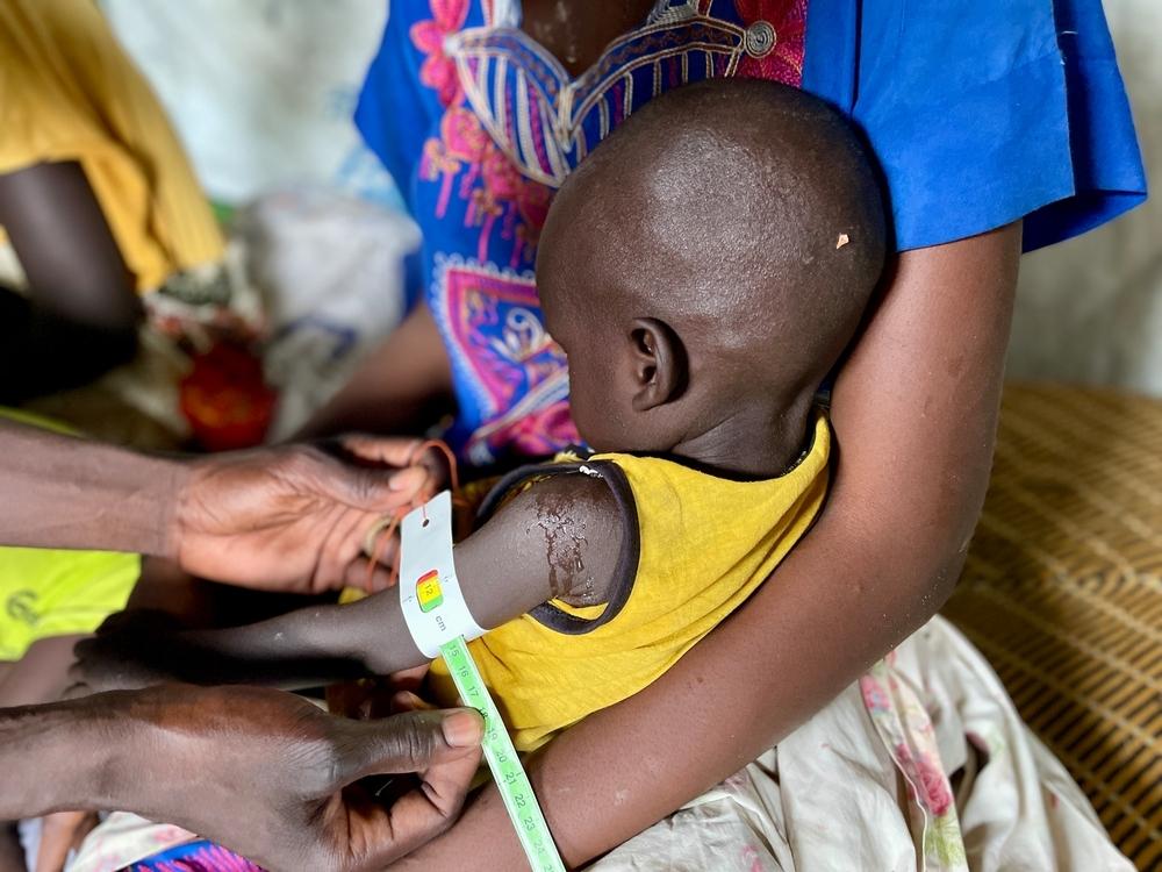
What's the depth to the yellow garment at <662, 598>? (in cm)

66.3 centimeters

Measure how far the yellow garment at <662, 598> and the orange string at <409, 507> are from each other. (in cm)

17.7 centimeters

